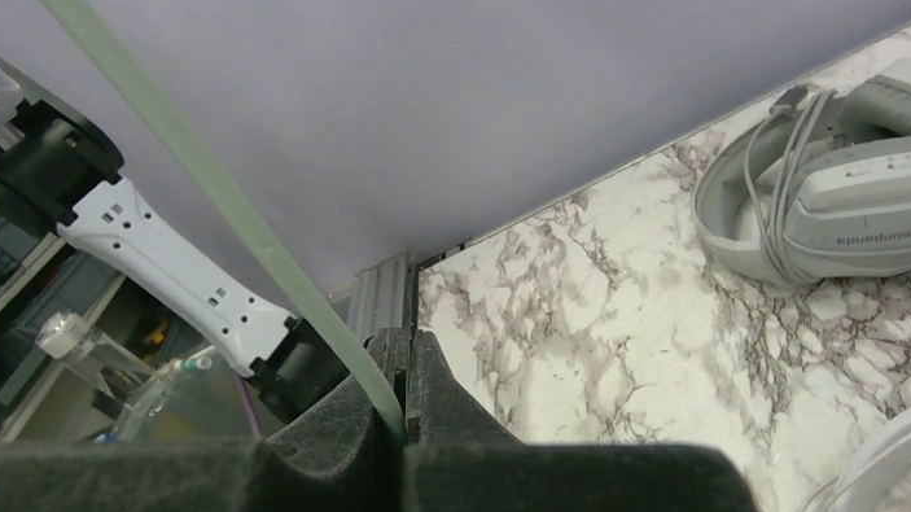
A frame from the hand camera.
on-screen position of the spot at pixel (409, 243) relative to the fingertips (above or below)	above
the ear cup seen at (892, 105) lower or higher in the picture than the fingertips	higher
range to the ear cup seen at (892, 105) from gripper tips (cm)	40.5
